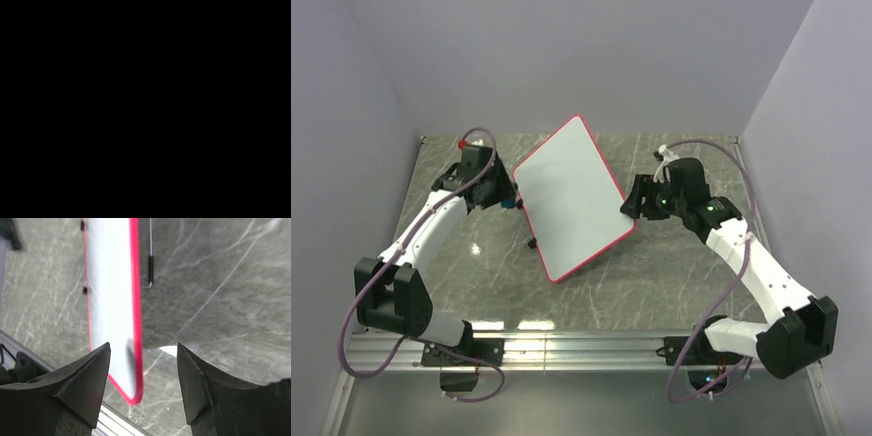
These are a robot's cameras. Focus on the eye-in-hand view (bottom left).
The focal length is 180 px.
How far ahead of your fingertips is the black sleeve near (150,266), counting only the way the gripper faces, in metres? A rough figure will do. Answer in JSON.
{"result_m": 0.24}

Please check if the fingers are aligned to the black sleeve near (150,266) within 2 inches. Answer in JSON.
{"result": false}

